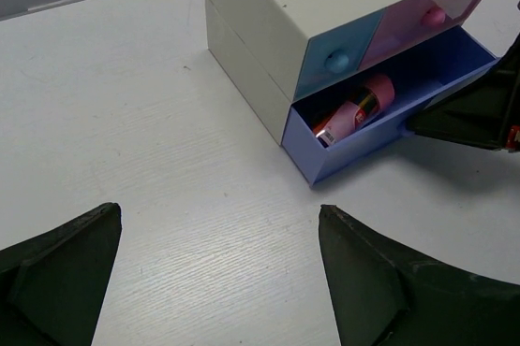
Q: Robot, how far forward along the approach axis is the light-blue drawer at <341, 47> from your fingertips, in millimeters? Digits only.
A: 190
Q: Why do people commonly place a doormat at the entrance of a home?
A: A doormat allows people to wipe dirt and moisture from their shoes before entering.
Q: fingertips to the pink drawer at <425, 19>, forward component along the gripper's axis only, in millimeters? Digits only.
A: 239
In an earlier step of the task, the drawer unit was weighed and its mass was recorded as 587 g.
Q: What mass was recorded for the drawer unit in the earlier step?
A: The recorded mass of the drawer unit was 587 g.
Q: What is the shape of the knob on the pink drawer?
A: The knob on the pink drawer is rounded.
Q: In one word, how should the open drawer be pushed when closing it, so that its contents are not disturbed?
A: Gently
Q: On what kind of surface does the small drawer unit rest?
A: The drawer unit rests on a flat, whitish surface.
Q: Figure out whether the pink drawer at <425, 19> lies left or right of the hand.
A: right
